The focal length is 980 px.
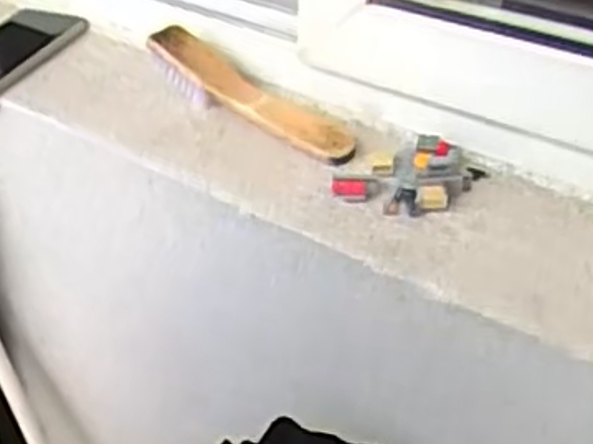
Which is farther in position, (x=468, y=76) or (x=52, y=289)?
(x=52, y=289)

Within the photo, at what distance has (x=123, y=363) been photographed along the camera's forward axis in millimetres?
874

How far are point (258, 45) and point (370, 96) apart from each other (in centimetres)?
10.8

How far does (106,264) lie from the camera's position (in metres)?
0.83

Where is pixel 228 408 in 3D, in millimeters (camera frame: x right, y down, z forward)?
(-56, 154, 803)

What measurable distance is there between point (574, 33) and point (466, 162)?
0.364 feet

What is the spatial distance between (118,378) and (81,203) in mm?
177

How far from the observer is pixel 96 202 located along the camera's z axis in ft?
2.61

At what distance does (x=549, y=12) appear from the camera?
64.9 cm

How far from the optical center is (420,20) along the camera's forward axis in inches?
26.67

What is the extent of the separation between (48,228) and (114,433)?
210mm

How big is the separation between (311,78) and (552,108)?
197 mm

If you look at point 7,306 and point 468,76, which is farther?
point 7,306

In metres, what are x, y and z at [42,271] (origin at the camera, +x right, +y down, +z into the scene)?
(-0.238, 0.046, 0.899)

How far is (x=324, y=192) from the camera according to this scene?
687 millimetres

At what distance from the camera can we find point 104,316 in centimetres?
86.4

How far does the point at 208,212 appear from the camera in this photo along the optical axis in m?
0.70

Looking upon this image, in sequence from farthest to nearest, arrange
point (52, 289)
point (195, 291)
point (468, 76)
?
point (52, 289) → point (195, 291) → point (468, 76)

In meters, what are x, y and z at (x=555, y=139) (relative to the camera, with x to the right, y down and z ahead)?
(0.168, -0.053, 0.649)

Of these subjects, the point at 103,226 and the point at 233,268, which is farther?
the point at 103,226

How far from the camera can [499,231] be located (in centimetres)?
63.8

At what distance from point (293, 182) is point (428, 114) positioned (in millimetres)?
110

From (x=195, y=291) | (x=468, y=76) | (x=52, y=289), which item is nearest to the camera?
(x=468, y=76)
